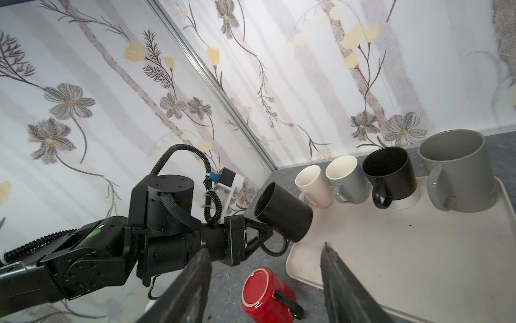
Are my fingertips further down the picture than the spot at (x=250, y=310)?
No.
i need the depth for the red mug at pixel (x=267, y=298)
Close to 34.4 centimetres.
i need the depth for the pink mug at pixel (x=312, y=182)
Close to 47.7 centimetres.
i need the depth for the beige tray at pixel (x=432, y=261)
Close to 29.5 centimetres.
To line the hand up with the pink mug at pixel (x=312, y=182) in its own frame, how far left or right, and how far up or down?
The alignment correction needed for the pink mug at pixel (x=312, y=182) in the tool frame is 12.9 centimetres right and 18.0 centimetres down.
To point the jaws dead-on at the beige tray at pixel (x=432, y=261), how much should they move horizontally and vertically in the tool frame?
The gripper should go 27.6 centimetres right and 18.7 centimetres down.
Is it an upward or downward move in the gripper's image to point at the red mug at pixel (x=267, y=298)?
Camera frame says down.
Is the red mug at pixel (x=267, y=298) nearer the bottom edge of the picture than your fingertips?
Yes.
